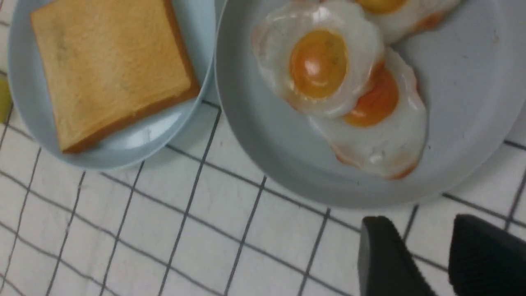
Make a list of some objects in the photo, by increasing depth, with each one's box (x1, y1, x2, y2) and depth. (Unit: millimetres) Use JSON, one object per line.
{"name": "gray plate", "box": [215, 0, 526, 208], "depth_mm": 228}
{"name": "fried egg", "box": [309, 49, 427, 179], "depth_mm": 236}
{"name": "fried egg", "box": [251, 0, 385, 118], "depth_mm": 239}
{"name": "toast slice", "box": [30, 0, 200, 153], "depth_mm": 282}
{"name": "light blue plate", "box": [8, 0, 217, 170], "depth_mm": 283}
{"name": "yellow object", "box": [0, 78, 12, 123], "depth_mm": 327}

